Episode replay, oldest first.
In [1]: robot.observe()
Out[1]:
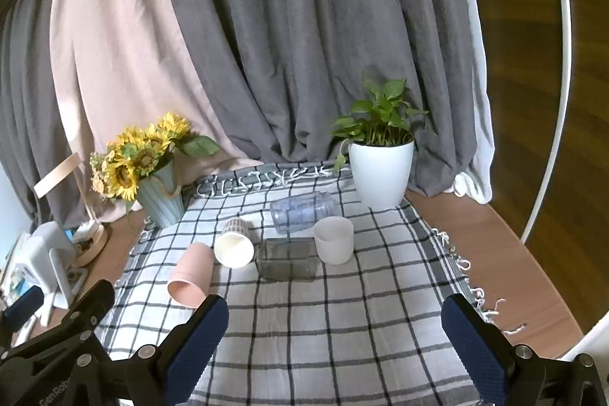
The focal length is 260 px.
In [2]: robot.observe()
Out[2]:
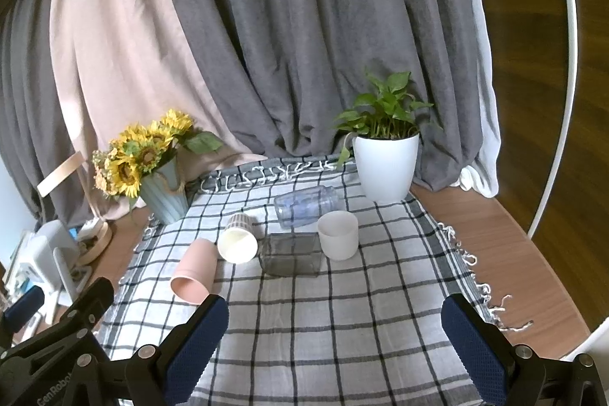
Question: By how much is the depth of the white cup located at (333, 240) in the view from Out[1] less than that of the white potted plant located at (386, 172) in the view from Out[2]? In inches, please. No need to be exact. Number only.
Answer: 4

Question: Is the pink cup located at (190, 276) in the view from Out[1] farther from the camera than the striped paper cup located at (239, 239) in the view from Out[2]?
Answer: No.

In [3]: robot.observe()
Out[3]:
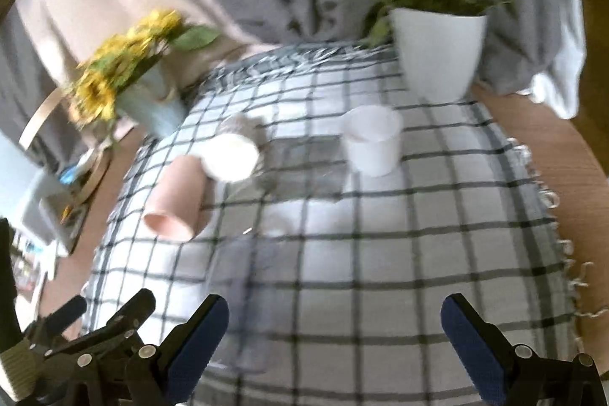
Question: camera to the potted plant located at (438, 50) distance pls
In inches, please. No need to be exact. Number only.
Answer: 11

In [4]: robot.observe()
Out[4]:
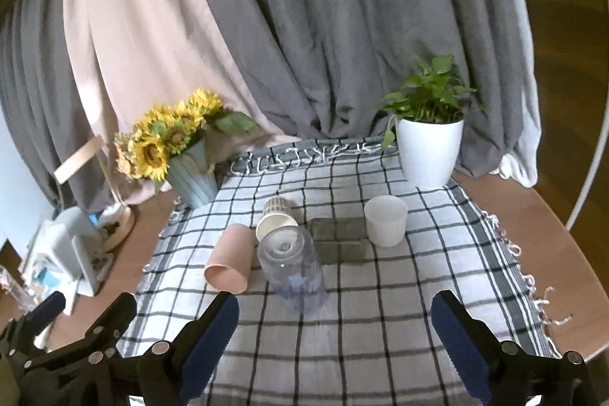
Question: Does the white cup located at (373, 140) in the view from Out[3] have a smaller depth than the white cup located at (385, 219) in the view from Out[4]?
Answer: Yes.

